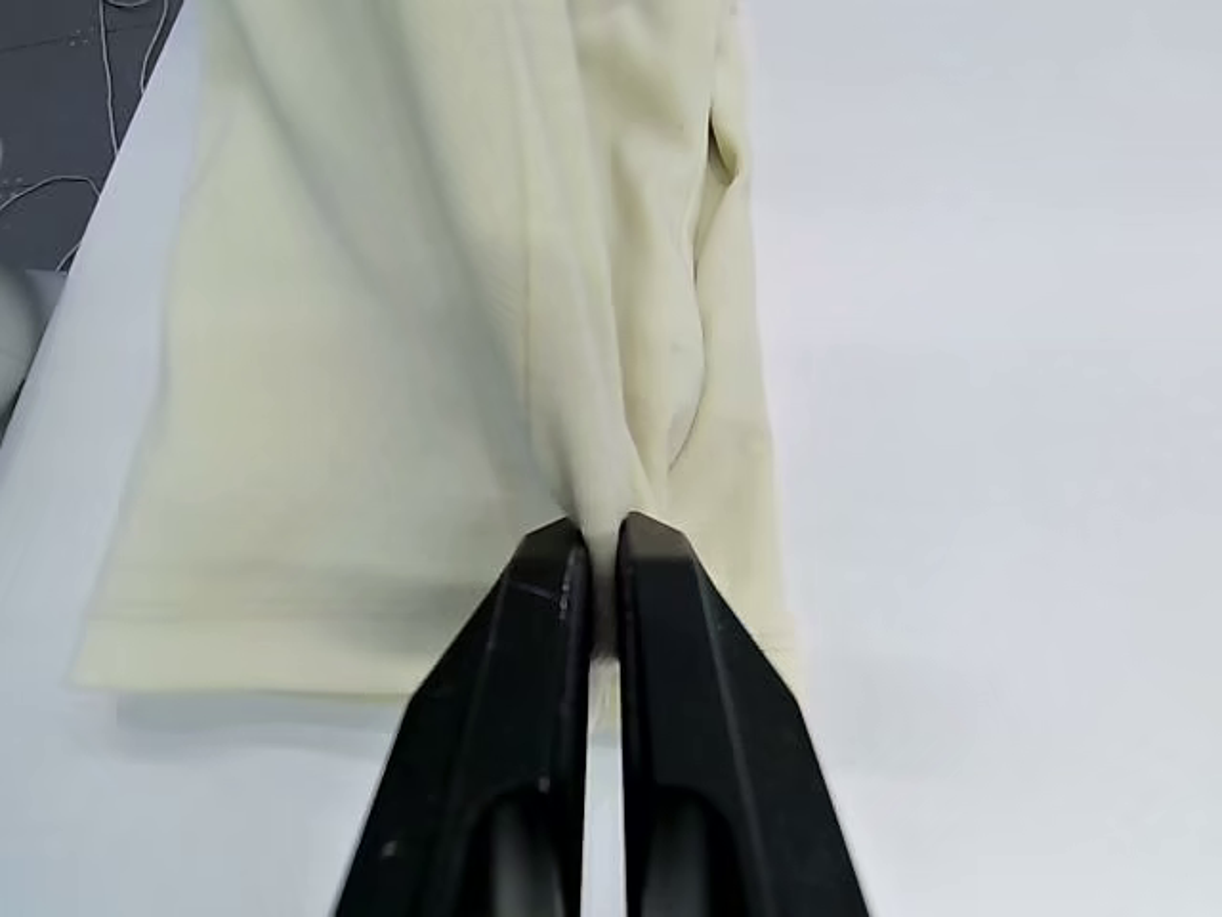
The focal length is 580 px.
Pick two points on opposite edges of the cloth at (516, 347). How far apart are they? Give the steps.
True size ≈ 15.8 cm
Edges: (167, 347), (757, 347)
Size in the image = 757 - 167 = 590 px
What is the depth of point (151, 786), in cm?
13.2
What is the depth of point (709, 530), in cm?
12.7
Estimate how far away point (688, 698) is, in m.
0.06
